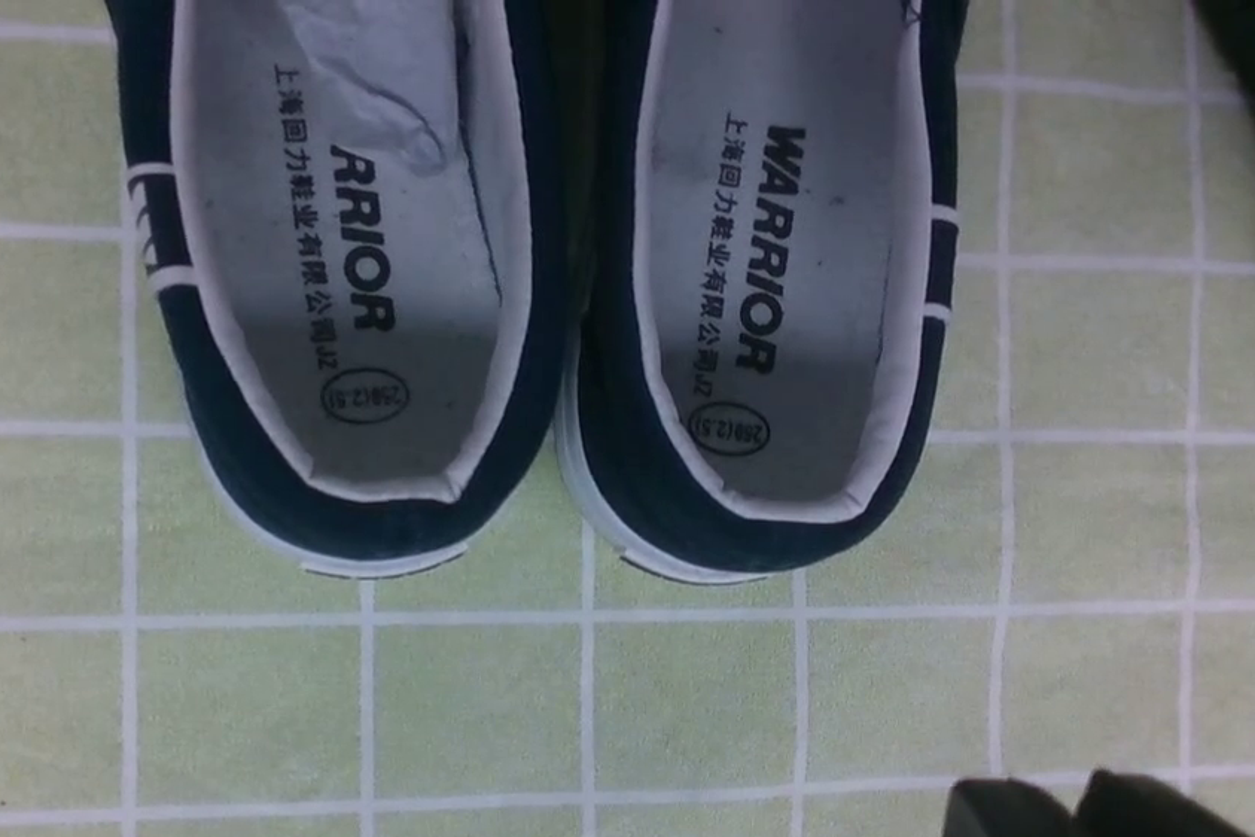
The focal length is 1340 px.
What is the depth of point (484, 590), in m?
0.293
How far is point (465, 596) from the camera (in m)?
0.292
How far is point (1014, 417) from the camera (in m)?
0.314
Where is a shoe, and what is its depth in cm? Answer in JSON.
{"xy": [335, 128], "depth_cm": 25.2}
